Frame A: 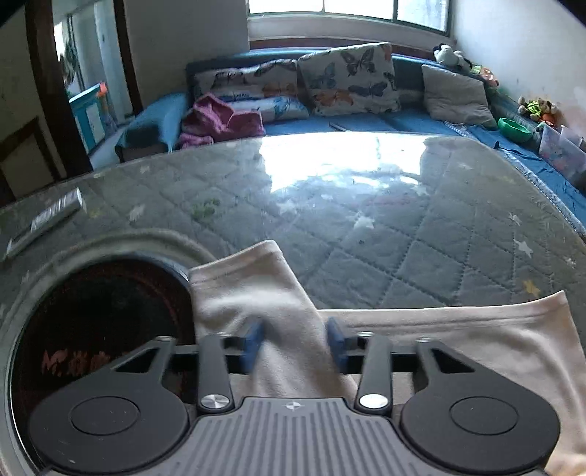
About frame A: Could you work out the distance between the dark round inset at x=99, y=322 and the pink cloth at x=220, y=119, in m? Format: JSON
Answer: {"estimate_m": 1.24}
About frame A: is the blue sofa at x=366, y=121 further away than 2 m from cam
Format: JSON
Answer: {"estimate": false}
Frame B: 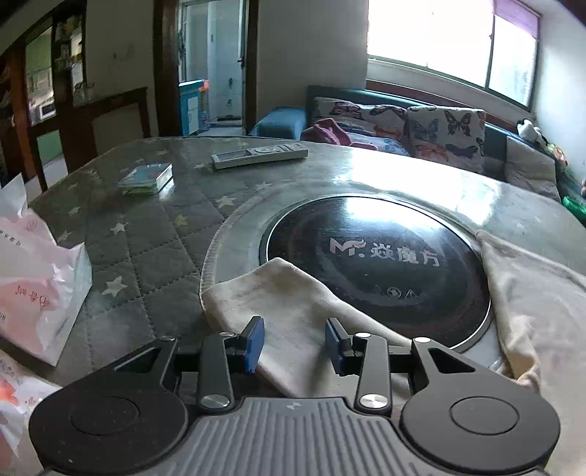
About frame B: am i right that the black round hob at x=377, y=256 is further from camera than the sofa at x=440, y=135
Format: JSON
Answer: {"estimate": false}
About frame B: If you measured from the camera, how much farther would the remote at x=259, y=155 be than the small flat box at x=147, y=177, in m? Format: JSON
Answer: {"estimate_m": 0.08}
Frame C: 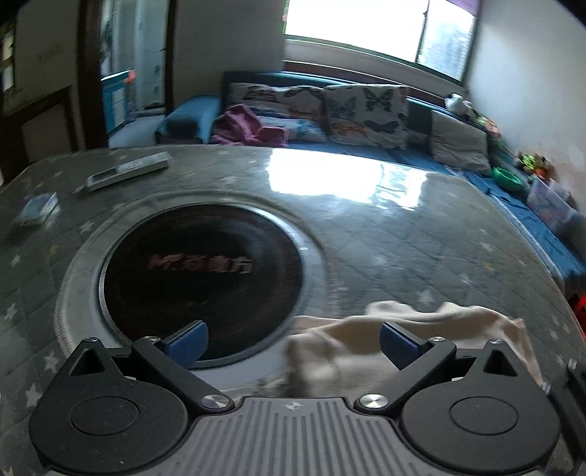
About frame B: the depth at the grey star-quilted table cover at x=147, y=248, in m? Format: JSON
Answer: {"estimate_m": 0.24}
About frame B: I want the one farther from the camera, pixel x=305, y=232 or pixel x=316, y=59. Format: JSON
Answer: {"estimate": "pixel x=316, y=59"}
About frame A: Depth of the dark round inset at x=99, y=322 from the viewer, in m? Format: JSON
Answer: {"estimate_m": 0.18}
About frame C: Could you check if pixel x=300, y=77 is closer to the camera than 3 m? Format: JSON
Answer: {"estimate": true}
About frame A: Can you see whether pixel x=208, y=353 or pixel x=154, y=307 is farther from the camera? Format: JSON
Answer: {"estimate": "pixel x=154, y=307"}
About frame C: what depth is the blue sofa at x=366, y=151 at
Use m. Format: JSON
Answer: {"estimate_m": 1.60}
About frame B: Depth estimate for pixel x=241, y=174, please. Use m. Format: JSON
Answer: {"estimate_m": 0.38}
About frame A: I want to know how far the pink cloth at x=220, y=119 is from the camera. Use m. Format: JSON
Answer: {"estimate_m": 1.17}
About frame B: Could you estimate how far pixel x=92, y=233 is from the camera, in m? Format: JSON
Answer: {"estimate_m": 0.25}
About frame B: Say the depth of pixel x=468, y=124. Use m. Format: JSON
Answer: {"estimate_m": 1.47}
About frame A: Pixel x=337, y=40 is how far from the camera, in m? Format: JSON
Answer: {"estimate_m": 1.58}
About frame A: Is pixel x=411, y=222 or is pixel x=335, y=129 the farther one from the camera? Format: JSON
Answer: {"estimate": "pixel x=335, y=129"}
